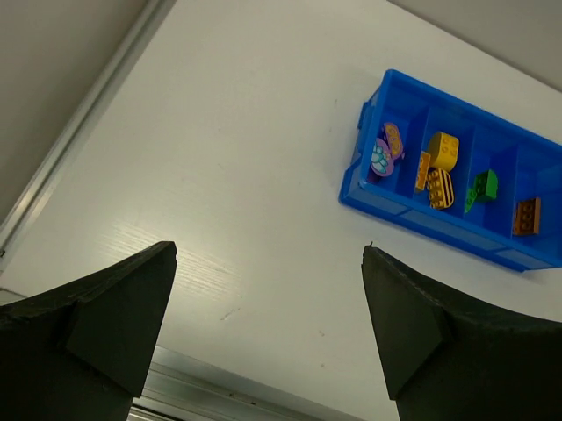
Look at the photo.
### Would the gripper, opening to 30mm, be too small for the yellow lego at [443, 145]? (Y/N)
Y

### If the yellow lego at [443, 145] marks the destination, how far should the blue tray at [525, 161] travel left/right, up/down and forward/back as the camera sees it?
Left by 163mm, then up by 19mm, then back by 47mm

